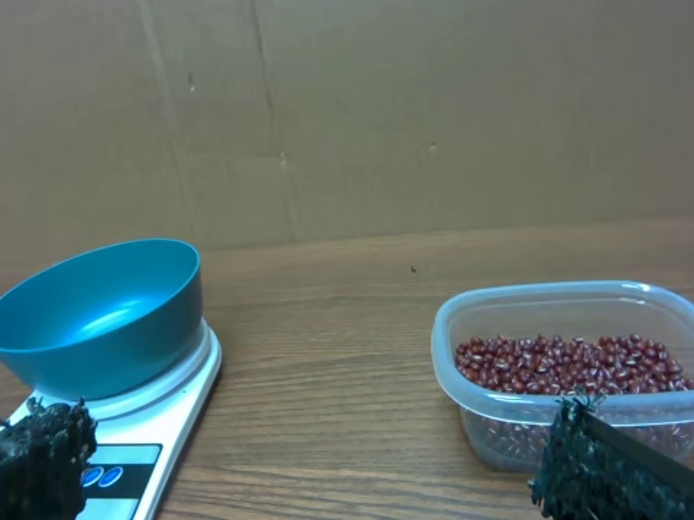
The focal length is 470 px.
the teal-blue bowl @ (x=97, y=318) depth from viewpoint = 42.1 cm
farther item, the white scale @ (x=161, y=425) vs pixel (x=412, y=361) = pixel (x=412, y=361)
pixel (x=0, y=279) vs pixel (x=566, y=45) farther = pixel (x=0, y=279)
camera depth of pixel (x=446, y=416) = 33.5 cm
